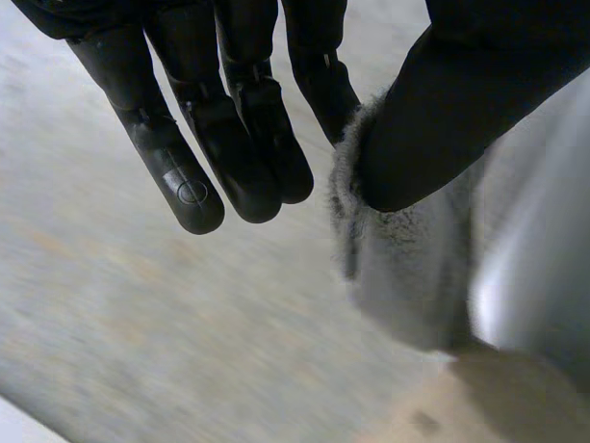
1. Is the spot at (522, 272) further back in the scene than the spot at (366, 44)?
no
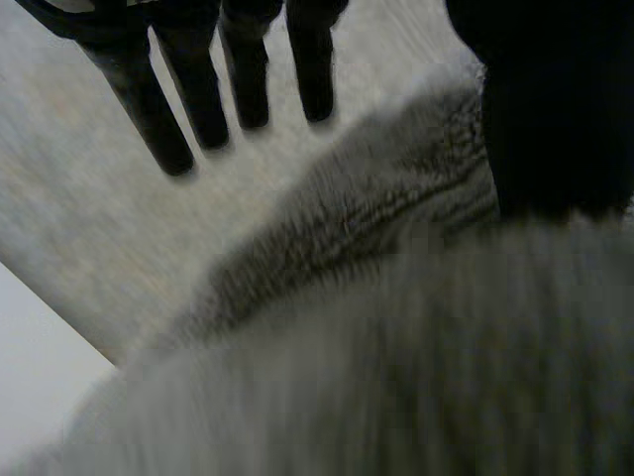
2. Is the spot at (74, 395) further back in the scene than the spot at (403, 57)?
no
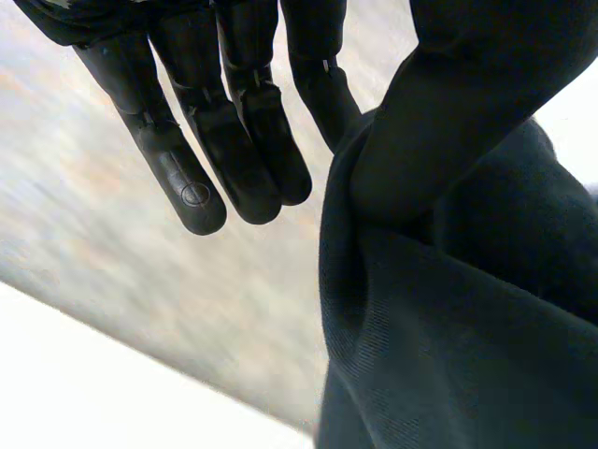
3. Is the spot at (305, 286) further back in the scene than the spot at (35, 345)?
yes
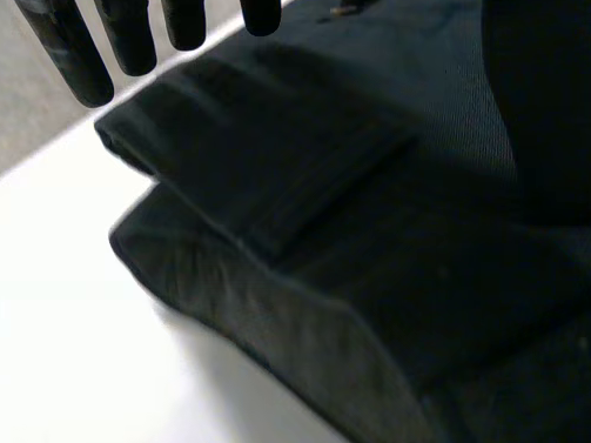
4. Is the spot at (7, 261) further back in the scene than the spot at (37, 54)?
no
